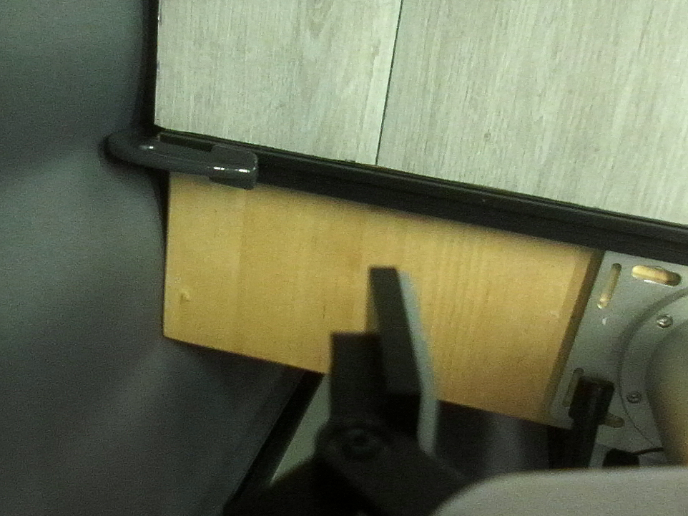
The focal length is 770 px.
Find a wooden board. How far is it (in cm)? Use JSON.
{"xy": [274, 249], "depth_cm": 54.6}
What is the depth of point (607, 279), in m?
0.49
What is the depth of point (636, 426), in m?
0.51
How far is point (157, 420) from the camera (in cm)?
60.3
